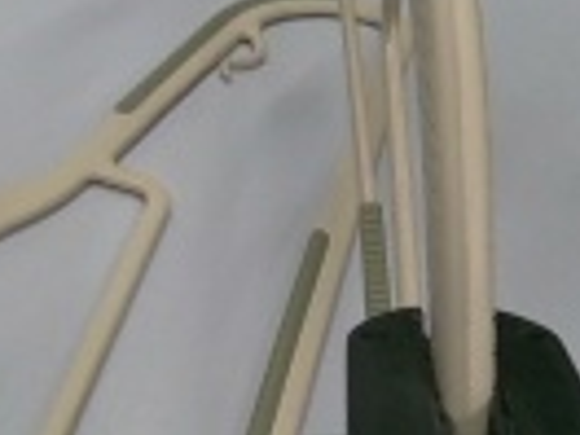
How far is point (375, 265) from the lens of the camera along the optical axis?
0.957 feet

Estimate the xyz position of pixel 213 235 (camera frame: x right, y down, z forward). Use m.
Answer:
(-0.023, 0.006, 0.291)

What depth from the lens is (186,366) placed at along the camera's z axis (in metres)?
0.256

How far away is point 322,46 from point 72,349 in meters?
0.167

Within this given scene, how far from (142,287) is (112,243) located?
18 millimetres

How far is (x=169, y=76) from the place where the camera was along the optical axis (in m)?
0.336

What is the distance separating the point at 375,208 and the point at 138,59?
0.332 ft

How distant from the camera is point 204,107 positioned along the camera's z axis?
33.1cm

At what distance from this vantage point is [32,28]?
1.122 feet

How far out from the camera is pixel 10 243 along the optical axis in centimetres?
27.5

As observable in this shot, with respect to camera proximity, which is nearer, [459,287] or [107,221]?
[459,287]

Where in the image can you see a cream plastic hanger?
[450, 138]

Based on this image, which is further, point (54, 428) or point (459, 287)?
point (54, 428)

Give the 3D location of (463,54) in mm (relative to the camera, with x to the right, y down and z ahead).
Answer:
(16, -15, 89)

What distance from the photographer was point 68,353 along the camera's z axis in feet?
0.829

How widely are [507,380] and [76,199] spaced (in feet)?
0.717

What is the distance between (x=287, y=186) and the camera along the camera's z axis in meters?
0.313

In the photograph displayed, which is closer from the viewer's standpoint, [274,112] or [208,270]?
[208,270]
